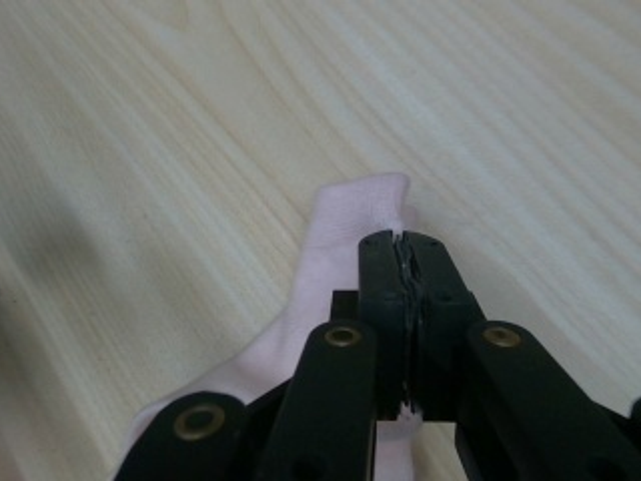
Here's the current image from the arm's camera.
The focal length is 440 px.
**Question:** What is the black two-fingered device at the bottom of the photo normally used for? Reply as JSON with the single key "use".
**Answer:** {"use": "gripping and picking up objects"}

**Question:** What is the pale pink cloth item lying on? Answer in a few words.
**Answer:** On a light wood-grain surface.

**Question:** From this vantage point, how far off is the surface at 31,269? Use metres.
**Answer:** 0.160 m.

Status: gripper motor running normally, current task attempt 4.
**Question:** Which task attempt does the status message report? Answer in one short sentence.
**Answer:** The status message reports task attempt 4.

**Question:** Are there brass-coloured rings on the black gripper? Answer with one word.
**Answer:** Yes

